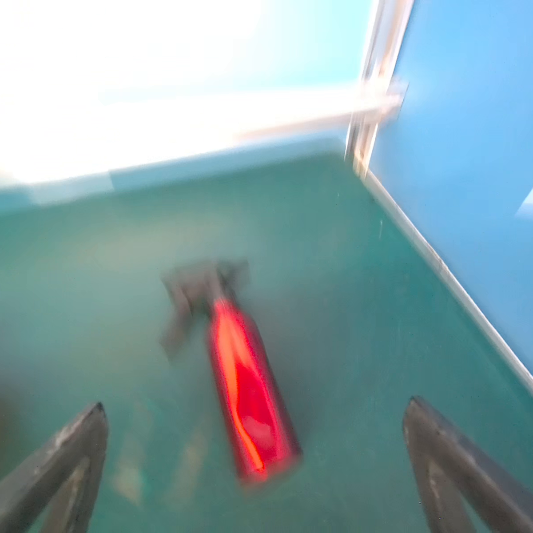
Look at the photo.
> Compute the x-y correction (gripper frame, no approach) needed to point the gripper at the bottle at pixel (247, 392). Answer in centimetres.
Shift 0.3 centimeters right and 10.5 centimeters down.
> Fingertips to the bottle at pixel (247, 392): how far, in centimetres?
It's 14.4 centimeters.
